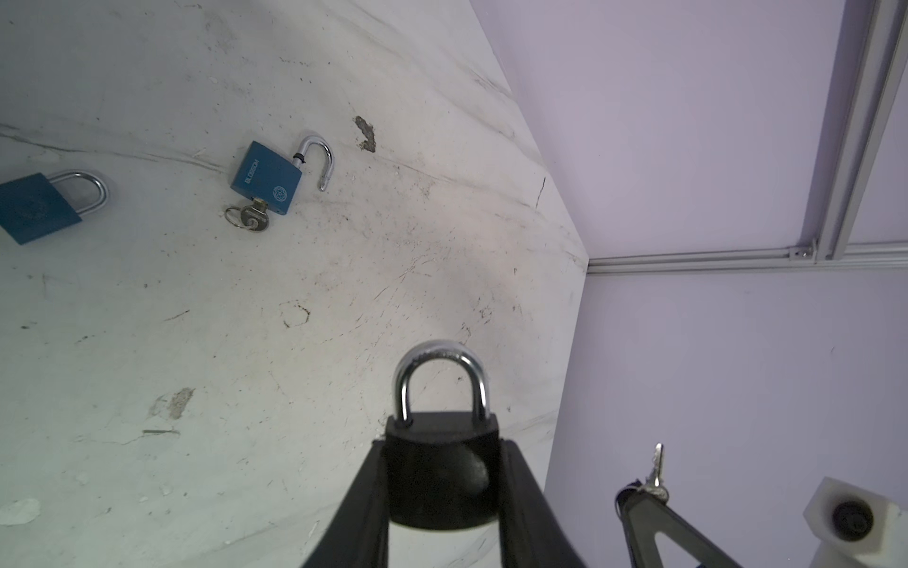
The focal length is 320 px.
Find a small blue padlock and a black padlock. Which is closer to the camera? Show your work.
Small blue padlock: pixel (266, 180), depth ≈ 22.6 cm
Black padlock: pixel (442, 448), depth ≈ 7.8 cm
Comparison: 7.8 < 22.6
Closer to the camera: black padlock
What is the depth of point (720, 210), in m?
0.577
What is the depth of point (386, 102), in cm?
32.5
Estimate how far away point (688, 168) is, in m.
0.534
